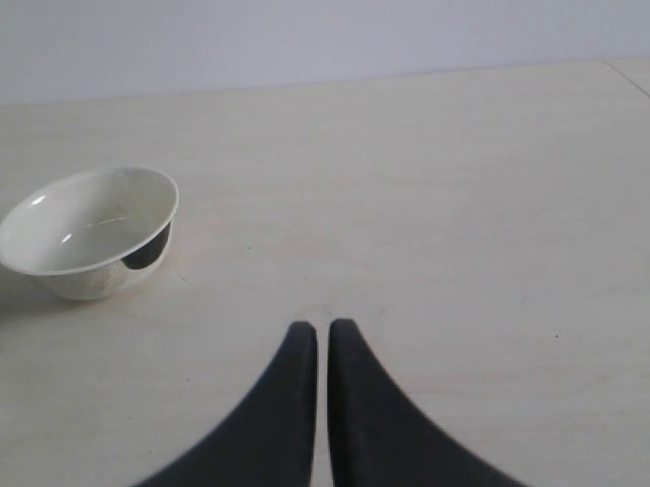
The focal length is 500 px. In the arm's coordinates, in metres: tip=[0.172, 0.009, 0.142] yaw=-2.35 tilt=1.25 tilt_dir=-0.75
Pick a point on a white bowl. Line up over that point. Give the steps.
White bowl: pixel (89, 229)
Spot straight below the gripper: below the image
Gap right in the image ≈ -0.201 m
Gap up in the image ≈ 0.245 m
Image right, in the arm's axes = (cos(yaw), sin(yaw)) = (cos(-2.35), sin(-2.35)) = (-0.703, -0.711)
Image up, in the arm's axes = (-sin(yaw), cos(yaw)) = (0.711, -0.703)
Move = gap right × image right + gap up × image up = -0.201 × (-0.703, -0.711) + 0.245 × (0.711, -0.703) = (0.315, -0.029) m
Target = tip + move = (0.172, 0.009) + (0.315, -0.029) = (0.487, -0.020) m
Length of the move = √(0.315² + (-0.029)²) = 0.316 m
Already lined up (within 0.02 m)? 0.316 ≥ 0.02, so no
